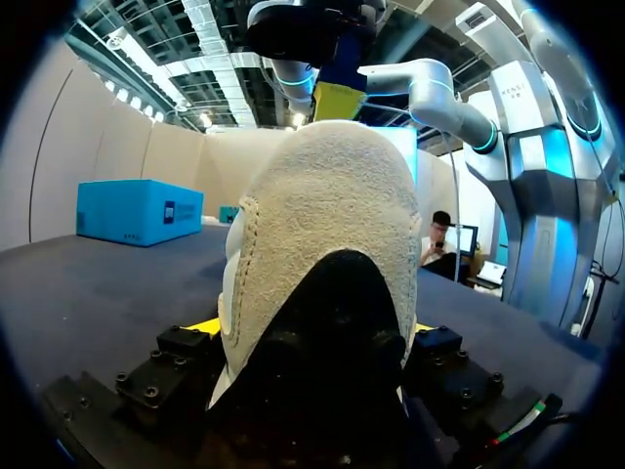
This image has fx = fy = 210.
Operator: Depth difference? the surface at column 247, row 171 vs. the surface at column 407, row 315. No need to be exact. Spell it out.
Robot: ninety-one inches
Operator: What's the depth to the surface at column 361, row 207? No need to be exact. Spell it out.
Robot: three inches
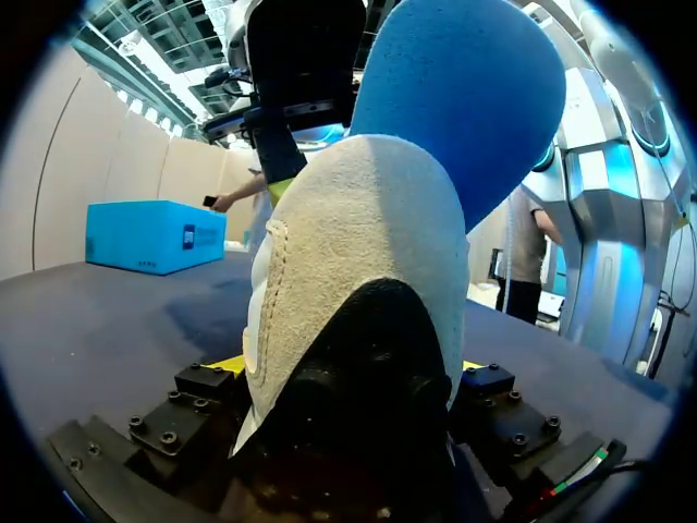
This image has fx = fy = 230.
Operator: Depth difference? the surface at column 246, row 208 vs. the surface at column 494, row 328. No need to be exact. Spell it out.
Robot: eighty-four inches
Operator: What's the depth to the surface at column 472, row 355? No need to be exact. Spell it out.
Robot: seven inches
